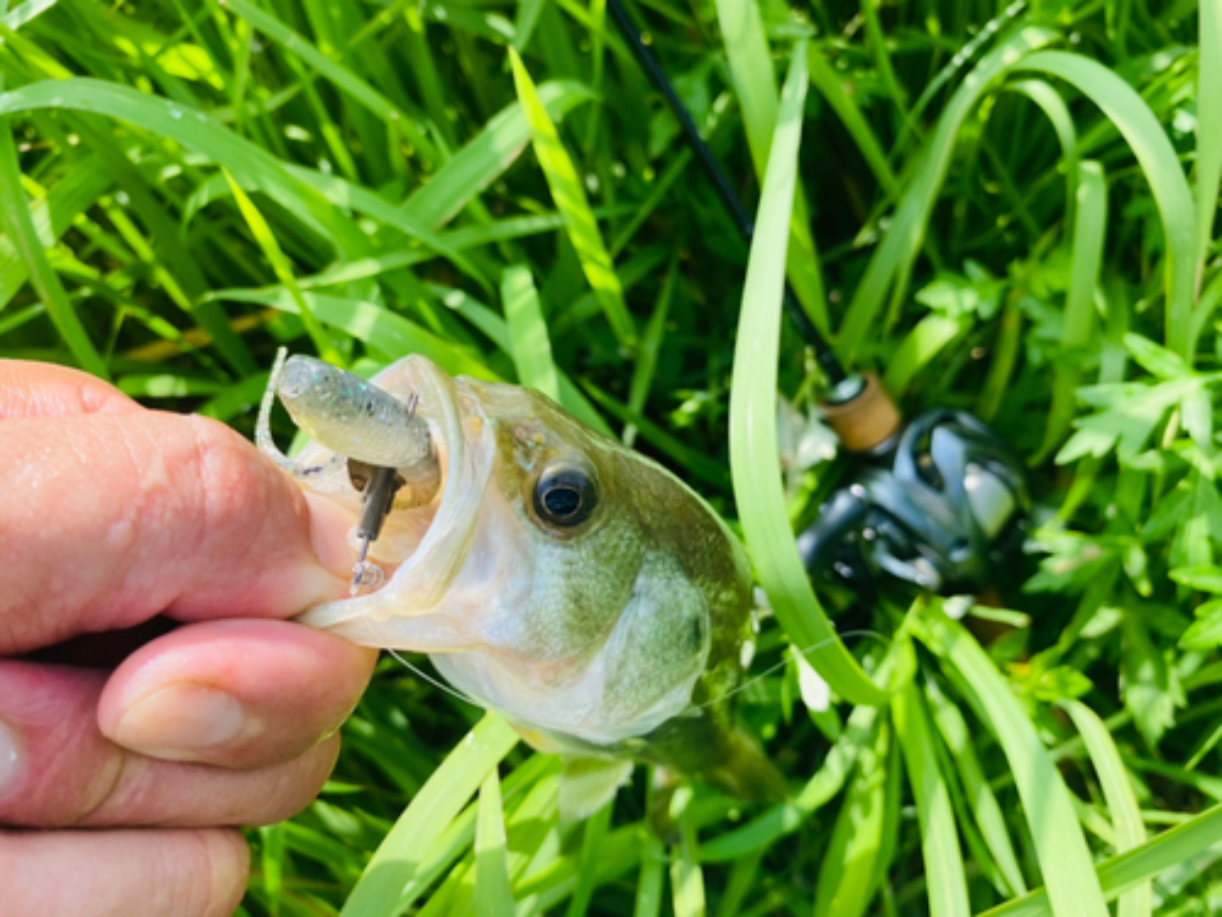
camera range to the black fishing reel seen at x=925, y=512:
469 millimetres
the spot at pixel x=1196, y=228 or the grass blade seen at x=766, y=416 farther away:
the spot at pixel x=1196, y=228
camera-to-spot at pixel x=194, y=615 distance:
322 millimetres
